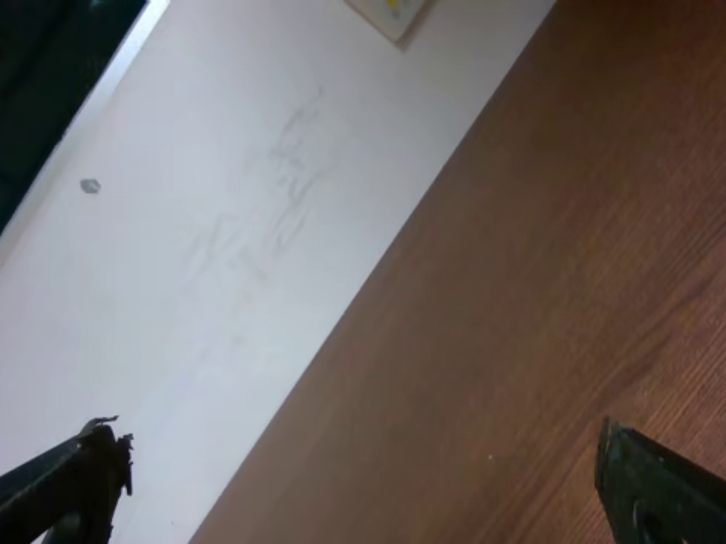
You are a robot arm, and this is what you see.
The z-distance from the camera to pixel column 542, row 511 is 258 mm.
Depth-wise, of pixel column 341, row 467 and pixel column 212, row 476, the nearer is pixel column 341, row 467.
As far as I can tell, pixel column 377, row 215 is 642 mm from the camera.
Pixel column 687, row 435 appears at a camera distance of 219 mm.
Of pixel column 344, row 396 and pixel column 581, row 277, the more remote from the camera is pixel column 344, row 396.
The 3D distance between pixel column 581, row 277 and pixel column 542, row 511 comes to 151 mm.
